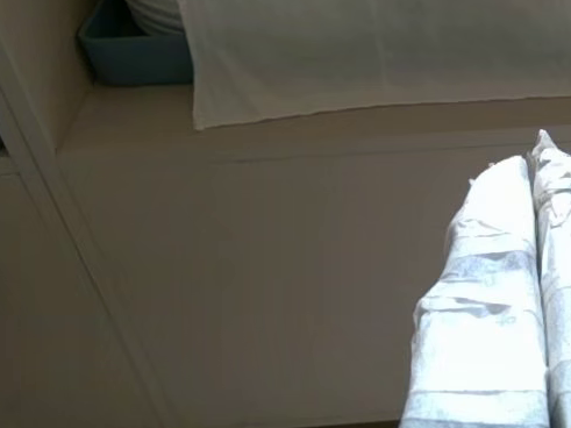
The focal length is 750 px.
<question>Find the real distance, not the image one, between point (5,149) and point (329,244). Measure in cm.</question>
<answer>Approx. 24.2 cm.</answer>
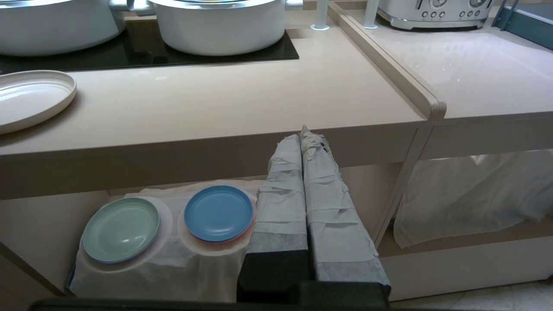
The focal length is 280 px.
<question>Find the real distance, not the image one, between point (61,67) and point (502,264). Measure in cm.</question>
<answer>Approx. 143.0 cm.</answer>
